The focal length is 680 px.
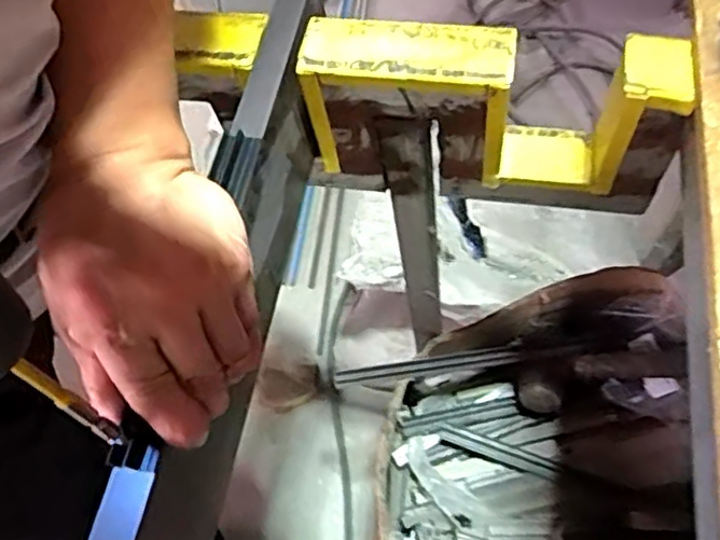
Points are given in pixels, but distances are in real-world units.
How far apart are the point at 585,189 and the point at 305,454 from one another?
2.958 ft

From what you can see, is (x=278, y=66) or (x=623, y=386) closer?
(x=278, y=66)

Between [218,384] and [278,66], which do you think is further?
[278,66]

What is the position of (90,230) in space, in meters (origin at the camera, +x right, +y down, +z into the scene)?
(-0.112, -0.018, 0.290)

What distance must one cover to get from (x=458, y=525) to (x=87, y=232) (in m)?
0.643

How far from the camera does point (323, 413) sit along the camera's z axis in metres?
1.241

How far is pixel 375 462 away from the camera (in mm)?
1144

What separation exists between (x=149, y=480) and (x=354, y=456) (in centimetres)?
90.4

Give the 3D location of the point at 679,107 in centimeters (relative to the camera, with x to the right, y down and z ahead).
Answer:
(17.6, -9.0, 35.6)

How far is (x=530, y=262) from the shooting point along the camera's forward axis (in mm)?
1010

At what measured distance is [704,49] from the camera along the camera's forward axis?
34.2cm

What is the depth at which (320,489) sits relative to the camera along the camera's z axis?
119.2 cm

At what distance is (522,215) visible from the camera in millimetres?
1060

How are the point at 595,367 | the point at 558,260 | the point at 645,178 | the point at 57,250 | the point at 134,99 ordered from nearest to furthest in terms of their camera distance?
the point at 57,250, the point at 134,99, the point at 645,178, the point at 595,367, the point at 558,260

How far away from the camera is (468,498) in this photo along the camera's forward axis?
81.0cm

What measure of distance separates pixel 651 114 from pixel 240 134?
22.8 cm

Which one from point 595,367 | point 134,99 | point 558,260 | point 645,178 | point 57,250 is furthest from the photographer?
point 558,260

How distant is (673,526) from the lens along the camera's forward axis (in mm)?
770

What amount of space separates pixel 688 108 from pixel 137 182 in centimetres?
28.6

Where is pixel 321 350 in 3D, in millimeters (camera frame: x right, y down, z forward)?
(-67, 143, 1266)

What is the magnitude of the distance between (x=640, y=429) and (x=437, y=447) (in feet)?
0.788

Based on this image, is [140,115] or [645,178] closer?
[140,115]

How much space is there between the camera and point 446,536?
80.7 centimetres
